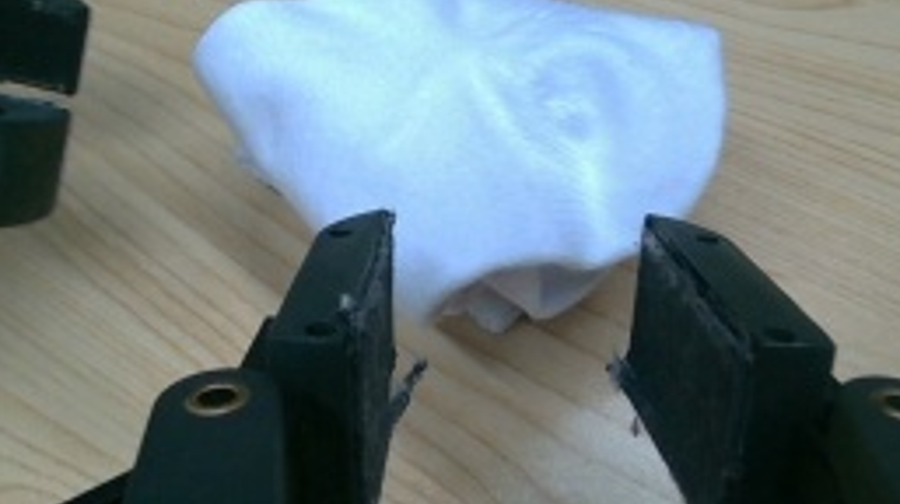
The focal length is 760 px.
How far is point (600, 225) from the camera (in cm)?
13.4
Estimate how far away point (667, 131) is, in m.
0.137
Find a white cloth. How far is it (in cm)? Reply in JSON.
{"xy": [435, 96], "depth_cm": 14.1}
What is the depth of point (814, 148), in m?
0.179
